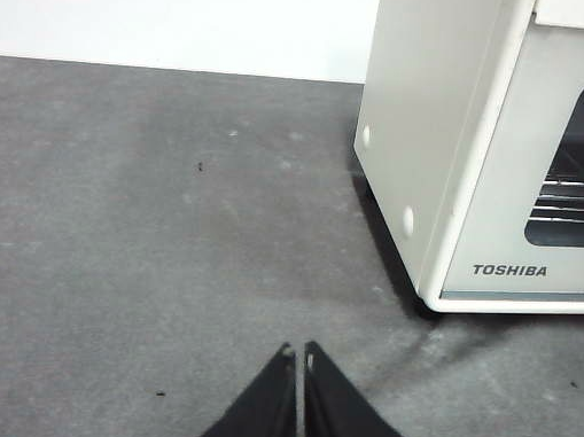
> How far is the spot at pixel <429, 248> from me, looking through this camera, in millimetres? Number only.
275
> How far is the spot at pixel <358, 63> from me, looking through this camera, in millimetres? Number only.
714
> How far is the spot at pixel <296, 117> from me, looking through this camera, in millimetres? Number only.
588
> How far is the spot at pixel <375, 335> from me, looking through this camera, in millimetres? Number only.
299
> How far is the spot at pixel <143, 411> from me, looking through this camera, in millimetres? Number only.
242
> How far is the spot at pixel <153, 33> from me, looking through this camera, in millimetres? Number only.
677
